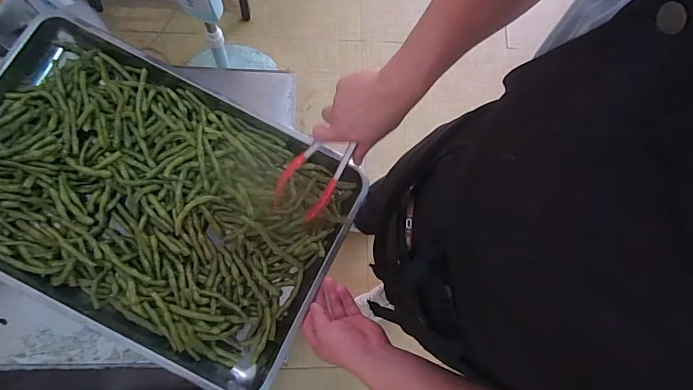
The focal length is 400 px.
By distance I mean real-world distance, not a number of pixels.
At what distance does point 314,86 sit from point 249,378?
1.059 metres

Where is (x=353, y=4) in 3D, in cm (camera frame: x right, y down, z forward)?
(1.9, -69.9, 146.3)

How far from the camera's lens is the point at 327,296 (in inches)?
22.06

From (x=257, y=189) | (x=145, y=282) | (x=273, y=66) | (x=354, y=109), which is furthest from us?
(x=273, y=66)

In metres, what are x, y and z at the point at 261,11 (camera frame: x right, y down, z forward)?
(-0.306, -0.648, 1.391)

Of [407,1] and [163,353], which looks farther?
[407,1]

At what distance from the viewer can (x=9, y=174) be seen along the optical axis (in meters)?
0.537

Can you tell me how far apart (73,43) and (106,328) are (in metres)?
0.440

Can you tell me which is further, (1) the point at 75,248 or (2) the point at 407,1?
(2) the point at 407,1

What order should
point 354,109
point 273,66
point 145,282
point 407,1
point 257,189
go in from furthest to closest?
point 407,1 > point 273,66 > point 257,189 > point 145,282 > point 354,109

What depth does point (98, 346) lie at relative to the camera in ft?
1.750

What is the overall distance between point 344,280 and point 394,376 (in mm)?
843

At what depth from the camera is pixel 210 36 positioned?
967 mm

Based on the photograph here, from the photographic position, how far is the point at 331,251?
58.3 cm

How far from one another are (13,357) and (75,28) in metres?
0.477

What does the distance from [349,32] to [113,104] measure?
103.2 cm

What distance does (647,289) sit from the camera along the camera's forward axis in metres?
0.201

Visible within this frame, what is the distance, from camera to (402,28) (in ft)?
4.839

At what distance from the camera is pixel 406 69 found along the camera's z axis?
44.6 centimetres

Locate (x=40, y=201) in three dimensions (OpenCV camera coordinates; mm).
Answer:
(-435, 8, 539)

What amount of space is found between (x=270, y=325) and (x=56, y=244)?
1.058 feet

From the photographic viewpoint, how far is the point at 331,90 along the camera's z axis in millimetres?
1404

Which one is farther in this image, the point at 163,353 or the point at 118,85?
the point at 118,85
